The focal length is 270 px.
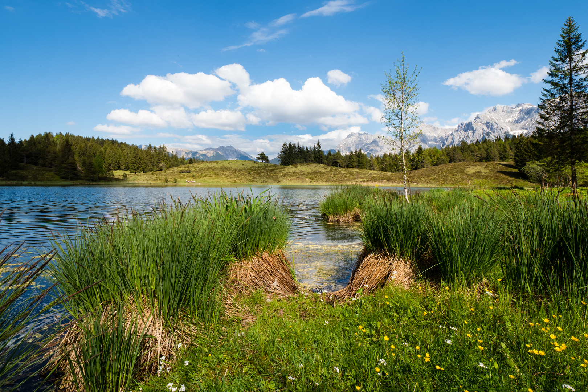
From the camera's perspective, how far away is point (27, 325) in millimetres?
3885

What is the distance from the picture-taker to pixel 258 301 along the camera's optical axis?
4191mm

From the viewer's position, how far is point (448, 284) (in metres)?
4.17

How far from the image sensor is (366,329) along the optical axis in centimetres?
304

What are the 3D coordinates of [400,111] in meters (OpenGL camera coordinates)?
(6.36, 5.02, -15.80)

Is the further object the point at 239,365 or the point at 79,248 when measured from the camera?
the point at 79,248

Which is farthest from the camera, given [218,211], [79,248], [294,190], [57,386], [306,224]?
[294,190]

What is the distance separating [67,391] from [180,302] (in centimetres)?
124

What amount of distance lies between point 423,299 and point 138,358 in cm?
358

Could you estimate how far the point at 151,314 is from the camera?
2.87 metres

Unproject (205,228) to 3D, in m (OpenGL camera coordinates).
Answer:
(-1.30, -0.48, -3.89)

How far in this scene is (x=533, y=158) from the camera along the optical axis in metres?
42.0

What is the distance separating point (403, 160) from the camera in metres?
15.3

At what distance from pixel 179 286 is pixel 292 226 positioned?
10.1 meters

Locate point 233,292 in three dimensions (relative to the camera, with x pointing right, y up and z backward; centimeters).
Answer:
(-99, -158, -436)

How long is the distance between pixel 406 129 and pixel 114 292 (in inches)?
641

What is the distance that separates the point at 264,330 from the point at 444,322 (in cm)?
214

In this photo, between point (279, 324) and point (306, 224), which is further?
point (306, 224)

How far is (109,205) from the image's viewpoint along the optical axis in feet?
68.3

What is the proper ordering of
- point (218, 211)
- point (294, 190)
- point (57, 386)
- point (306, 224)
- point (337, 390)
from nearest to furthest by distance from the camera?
point (337, 390) < point (57, 386) < point (218, 211) < point (306, 224) < point (294, 190)

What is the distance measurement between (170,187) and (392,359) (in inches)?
2252

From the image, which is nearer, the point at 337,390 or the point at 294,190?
the point at 337,390

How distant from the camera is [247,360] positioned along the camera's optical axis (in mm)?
2689
